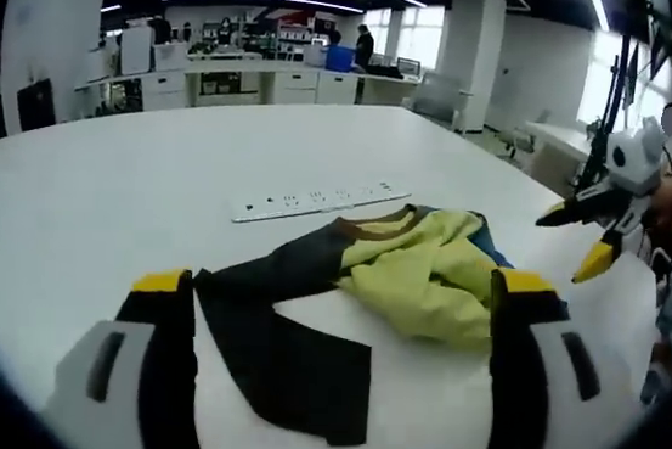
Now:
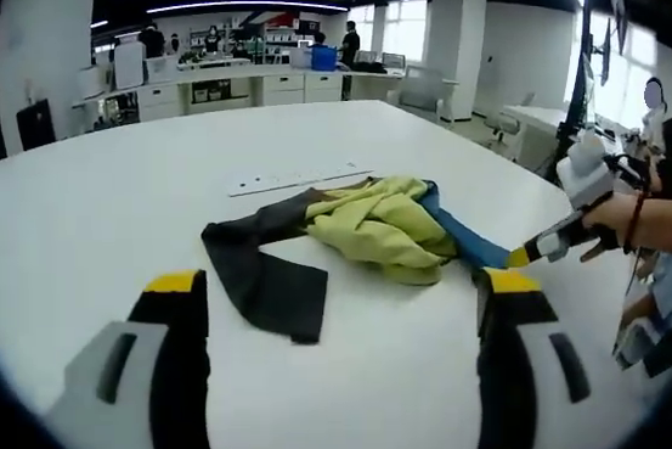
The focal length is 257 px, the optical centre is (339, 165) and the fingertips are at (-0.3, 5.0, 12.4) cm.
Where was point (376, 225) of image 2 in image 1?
[445, 291]
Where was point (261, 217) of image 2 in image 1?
[279, 261]
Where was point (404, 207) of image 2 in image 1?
[472, 261]
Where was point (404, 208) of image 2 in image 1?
[472, 263]
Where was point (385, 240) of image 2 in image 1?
[458, 313]
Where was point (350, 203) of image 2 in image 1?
[401, 251]
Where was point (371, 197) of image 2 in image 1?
[426, 243]
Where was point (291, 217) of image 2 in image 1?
[319, 264]
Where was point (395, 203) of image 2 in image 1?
[460, 255]
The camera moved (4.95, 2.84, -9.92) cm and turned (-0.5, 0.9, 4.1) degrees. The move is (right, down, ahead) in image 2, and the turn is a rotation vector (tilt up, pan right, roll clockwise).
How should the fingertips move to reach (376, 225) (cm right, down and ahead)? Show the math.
Match in image 1: (445, 291)
Lens distortion: too large to triangulate
Depth by eye: about 27.8 cm
Right of the camera: about 4.0 cm
Down from the camera: about 6.7 cm
Offset = (right, down, depth) - fingertips = (4.0, 6.7, 27.8) - (-0.3, 5.0, 12.4) = (4.3, 1.7, 15.4) cm
Would closing now pinch that exact spot? no
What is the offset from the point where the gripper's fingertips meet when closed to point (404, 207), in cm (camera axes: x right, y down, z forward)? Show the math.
Match in image 1: (472, 261)
Lens distortion: too large to triangulate
Depth by eye: about 31.5 cm
Right of the camera: about 8.1 cm
Down from the camera: about 5.3 cm
Offset = (right, down, depth) - fingertips = (8.1, 5.3, 31.5) - (-0.3, 5.0, 12.4) = (8.4, 0.3, 19.1) cm
Would closing now pinch that exact spot? no
